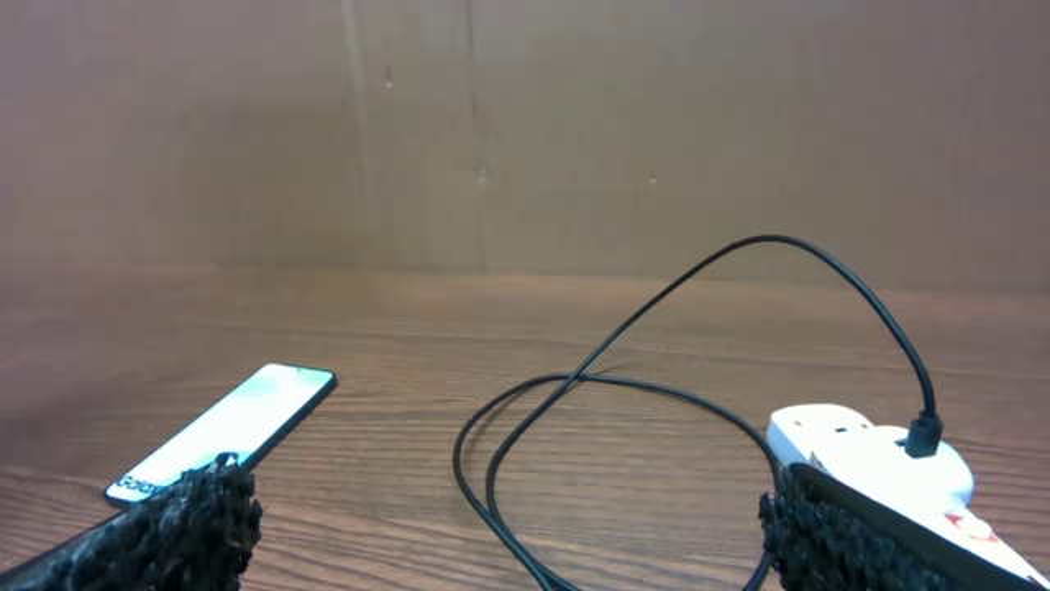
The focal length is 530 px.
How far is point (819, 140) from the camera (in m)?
0.538
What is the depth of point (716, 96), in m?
0.540
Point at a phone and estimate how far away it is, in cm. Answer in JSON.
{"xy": [246, 424], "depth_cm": 39.6}
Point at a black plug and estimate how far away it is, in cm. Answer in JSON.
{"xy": [924, 434], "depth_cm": 26.3}
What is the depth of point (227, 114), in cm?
64.7
